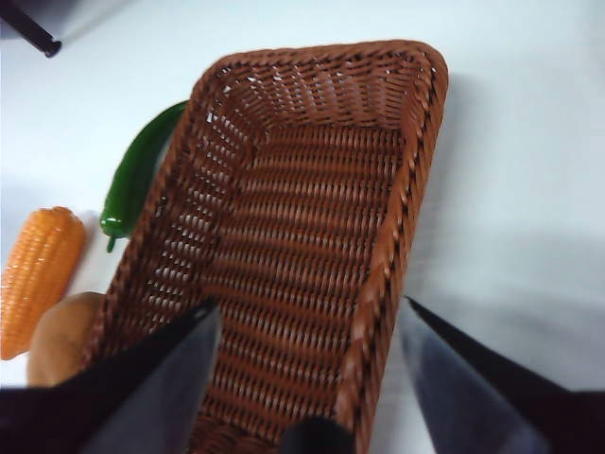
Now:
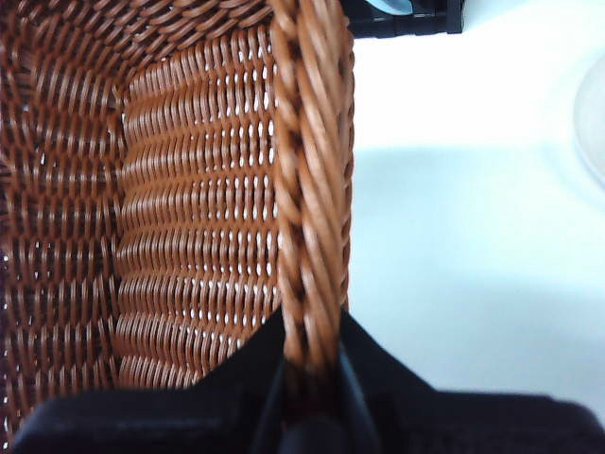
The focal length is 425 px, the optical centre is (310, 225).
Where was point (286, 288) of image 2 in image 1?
moved
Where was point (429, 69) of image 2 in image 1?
out of view
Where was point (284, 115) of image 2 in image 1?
moved
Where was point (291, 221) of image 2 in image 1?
moved
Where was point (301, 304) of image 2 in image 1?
moved
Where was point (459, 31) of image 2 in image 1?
out of view
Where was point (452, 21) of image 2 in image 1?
out of view
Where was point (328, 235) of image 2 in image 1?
moved
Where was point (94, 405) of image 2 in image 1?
on the gripper
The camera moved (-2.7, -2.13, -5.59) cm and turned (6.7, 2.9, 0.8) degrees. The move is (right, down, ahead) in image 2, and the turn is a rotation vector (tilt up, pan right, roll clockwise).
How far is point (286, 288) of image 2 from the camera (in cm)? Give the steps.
Same point in image 1: it moved, so can't triangulate
Depth ≈ 9.6 cm
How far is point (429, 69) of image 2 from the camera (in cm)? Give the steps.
Same point in image 1: out of view, so can't triangulate
Depth ≈ 46.8 cm
